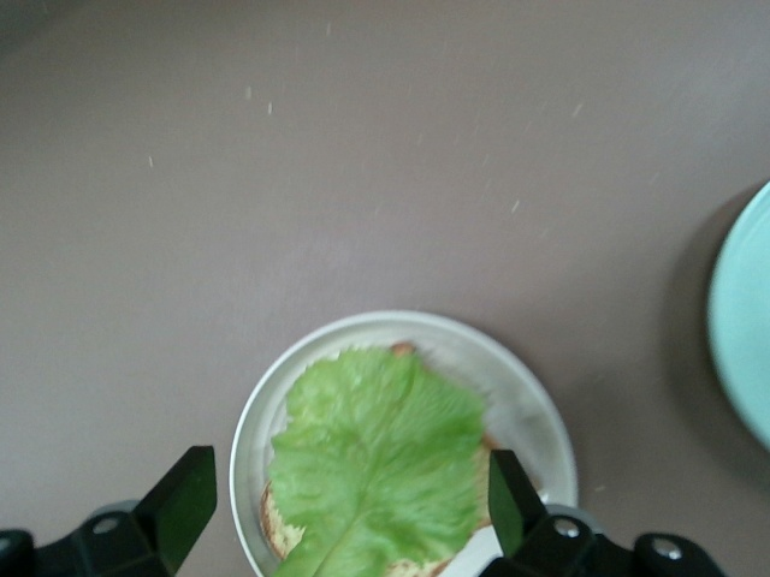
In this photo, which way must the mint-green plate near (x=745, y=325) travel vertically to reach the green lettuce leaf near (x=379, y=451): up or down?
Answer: Down
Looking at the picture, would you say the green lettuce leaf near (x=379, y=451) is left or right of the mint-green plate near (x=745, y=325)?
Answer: Left
